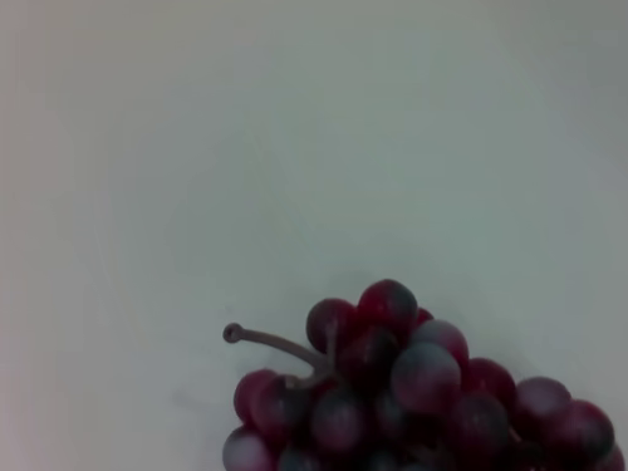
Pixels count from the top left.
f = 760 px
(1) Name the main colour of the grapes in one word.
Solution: Red
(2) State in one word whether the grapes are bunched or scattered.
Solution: Bunched
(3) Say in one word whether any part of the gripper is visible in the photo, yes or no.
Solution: No
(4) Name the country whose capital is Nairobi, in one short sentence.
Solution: Nairobi is the capital of Kenya.
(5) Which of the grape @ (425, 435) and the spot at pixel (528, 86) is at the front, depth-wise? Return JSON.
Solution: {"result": "grape @ (425, 435)"}
